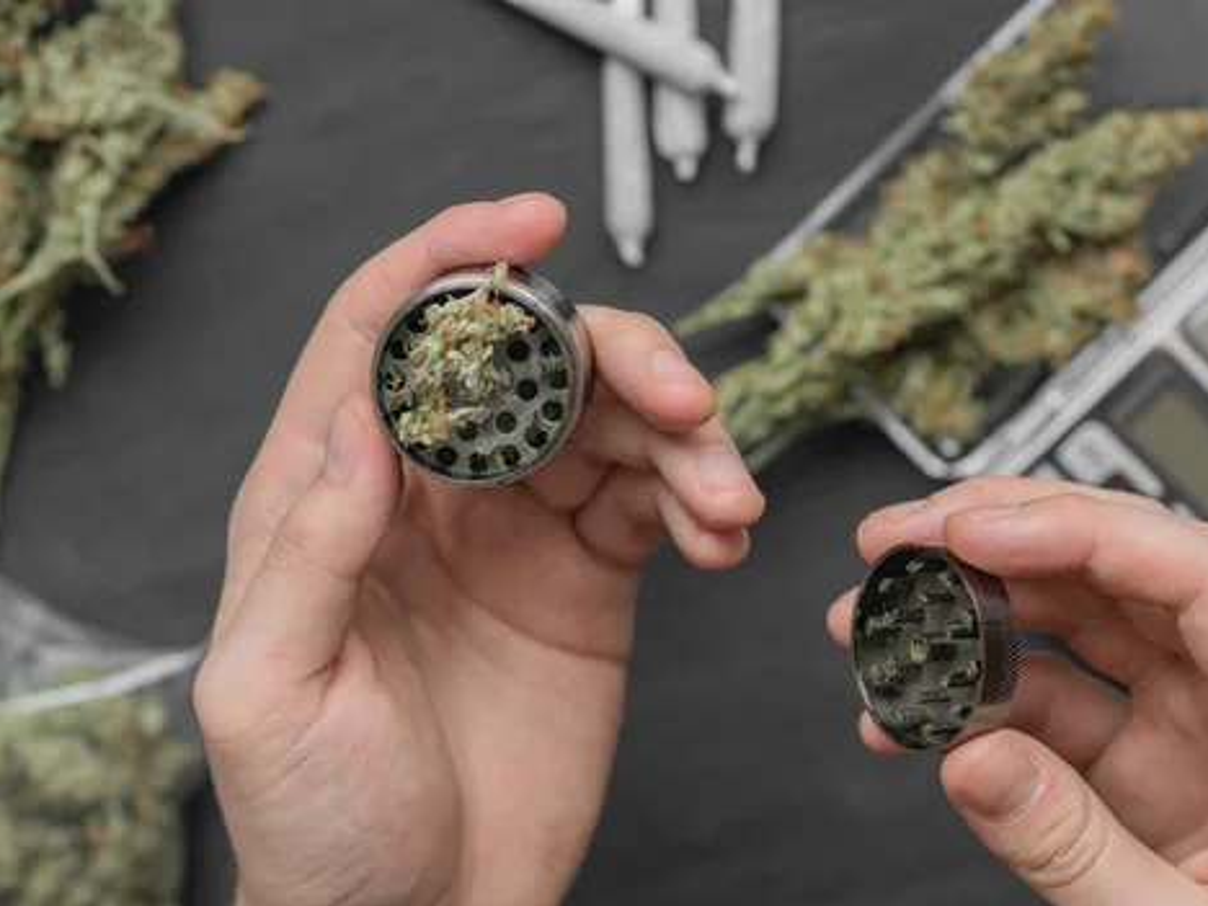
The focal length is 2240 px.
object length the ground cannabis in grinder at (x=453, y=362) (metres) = 0.04
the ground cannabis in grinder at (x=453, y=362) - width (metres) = 0.02
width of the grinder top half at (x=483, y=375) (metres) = 0.04
